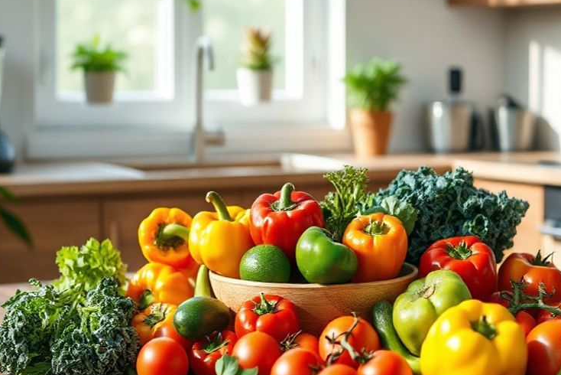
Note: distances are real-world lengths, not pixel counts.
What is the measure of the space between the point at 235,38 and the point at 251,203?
1.06 m

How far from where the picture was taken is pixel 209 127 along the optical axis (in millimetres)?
4499

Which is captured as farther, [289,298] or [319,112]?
[319,112]

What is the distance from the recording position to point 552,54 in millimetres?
4686

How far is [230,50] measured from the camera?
4589 millimetres

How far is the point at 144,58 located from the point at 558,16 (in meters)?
1.68

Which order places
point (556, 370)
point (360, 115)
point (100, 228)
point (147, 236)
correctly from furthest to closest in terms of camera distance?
point (360, 115) > point (100, 228) > point (147, 236) > point (556, 370)

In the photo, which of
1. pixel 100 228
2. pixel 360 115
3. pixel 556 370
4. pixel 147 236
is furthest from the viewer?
pixel 360 115

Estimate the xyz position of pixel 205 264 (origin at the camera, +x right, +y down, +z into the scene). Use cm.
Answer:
(-10, 10, 148)

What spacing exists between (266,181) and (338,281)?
237cm

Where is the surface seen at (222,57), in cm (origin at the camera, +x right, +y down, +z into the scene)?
(-23, -52, 458)

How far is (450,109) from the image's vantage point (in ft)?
15.2

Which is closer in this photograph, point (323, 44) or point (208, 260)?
point (208, 260)

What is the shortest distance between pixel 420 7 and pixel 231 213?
3.35 meters

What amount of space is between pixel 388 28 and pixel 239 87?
2.31ft

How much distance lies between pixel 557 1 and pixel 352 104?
2.89 ft

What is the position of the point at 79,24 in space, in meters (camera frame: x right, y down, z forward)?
(-0.74, -0.60, 4.30)

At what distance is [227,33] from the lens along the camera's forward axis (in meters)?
4.57

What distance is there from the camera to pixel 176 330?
1.39 m

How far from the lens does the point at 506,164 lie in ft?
12.8

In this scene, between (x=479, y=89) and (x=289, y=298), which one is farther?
(x=479, y=89)

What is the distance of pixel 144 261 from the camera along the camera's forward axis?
360 centimetres

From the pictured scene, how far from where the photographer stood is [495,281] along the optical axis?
144 cm
